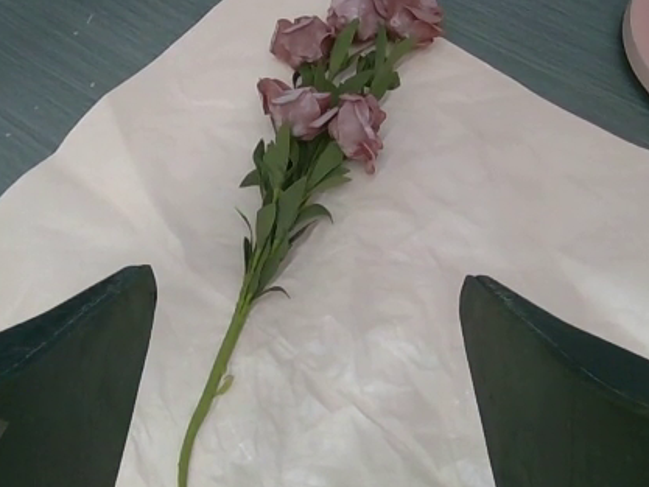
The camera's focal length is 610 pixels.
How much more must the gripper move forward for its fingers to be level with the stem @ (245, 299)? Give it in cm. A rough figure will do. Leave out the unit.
12

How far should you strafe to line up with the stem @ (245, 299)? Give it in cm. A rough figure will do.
left by 4

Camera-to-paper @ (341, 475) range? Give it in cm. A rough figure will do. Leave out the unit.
35

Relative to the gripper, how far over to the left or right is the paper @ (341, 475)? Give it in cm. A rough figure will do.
right by 2

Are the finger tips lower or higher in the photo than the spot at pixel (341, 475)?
higher

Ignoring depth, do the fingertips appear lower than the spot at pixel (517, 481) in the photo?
no

